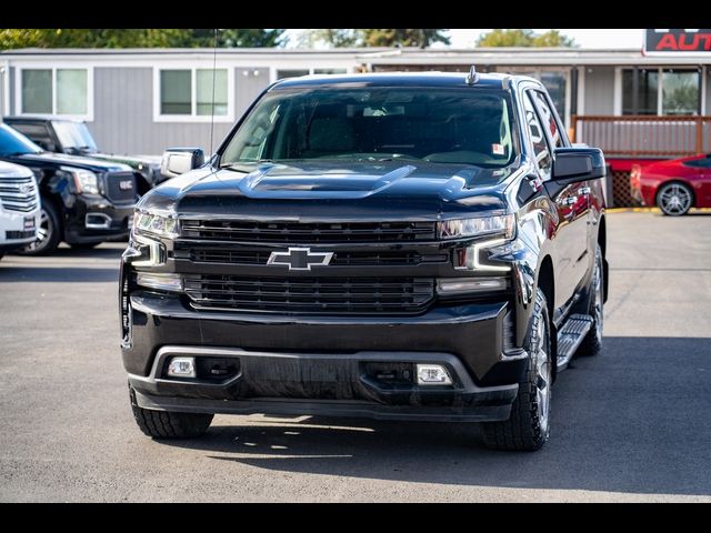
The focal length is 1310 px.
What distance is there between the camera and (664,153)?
33.3 metres

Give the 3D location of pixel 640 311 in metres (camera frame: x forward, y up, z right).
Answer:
(12.73, -0.44, 2.77)

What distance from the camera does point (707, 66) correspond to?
35906 millimetres

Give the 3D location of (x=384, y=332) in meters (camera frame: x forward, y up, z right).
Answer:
(5.96, -0.30, 0.13)

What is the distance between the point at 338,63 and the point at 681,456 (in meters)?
30.0

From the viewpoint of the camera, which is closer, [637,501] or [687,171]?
[637,501]

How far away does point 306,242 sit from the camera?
6066mm

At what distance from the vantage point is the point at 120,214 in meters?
18.9

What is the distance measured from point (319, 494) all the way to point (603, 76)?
32.6 metres

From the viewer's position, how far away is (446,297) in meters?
6.02

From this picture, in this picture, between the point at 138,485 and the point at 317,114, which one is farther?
the point at 317,114

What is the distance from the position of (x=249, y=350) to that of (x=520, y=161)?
204 cm

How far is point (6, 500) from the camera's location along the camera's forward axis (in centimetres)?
569

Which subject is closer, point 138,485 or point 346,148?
point 138,485

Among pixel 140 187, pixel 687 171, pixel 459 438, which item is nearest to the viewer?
pixel 459 438

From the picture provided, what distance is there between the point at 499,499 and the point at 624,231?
18559 mm

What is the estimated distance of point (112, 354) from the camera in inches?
391

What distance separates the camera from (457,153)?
24.1 feet

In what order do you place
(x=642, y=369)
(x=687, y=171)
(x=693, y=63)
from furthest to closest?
1. (x=693, y=63)
2. (x=687, y=171)
3. (x=642, y=369)

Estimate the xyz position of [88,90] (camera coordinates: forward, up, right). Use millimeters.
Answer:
(37344, 5016, -7611)

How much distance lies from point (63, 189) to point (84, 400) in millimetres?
10955

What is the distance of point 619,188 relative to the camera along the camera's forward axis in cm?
3269

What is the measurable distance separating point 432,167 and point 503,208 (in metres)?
0.79
